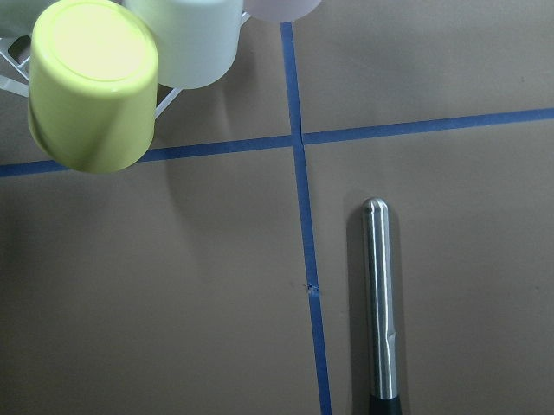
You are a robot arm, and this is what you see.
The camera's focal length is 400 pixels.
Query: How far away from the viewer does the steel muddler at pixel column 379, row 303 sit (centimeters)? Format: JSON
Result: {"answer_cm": 34.4}
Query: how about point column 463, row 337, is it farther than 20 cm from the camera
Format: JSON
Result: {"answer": true}
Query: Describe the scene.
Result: A grey surface is divided by blue lines that cross near the middle. At the upper left, pastel-coloured cups sit upside down on a white wire rack. A slim, shiny metal rod with a black end is at the lower right.
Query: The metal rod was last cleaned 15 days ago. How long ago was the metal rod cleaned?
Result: 15 days ago
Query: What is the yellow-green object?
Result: An upside-down cup
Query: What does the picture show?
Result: Pastel cups on a white wire rack and a shiny metal rod on a grey surface crossed by blue lines.
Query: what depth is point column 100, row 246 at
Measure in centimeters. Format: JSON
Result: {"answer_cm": 34.8}
